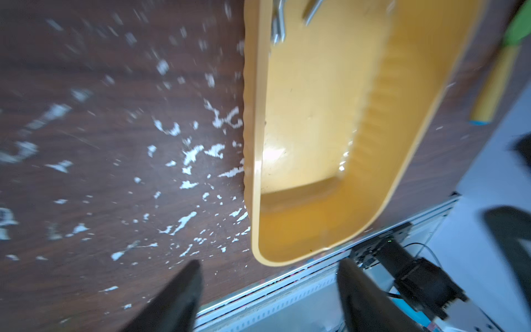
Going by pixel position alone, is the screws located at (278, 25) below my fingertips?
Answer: No.
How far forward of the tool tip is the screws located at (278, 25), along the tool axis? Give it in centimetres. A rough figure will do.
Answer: 11 centimetres along the approach axis.
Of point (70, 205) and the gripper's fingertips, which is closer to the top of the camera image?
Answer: Point (70, 205) is closer to the top edge than the gripper's fingertips.
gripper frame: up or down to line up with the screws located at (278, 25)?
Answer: Move up.
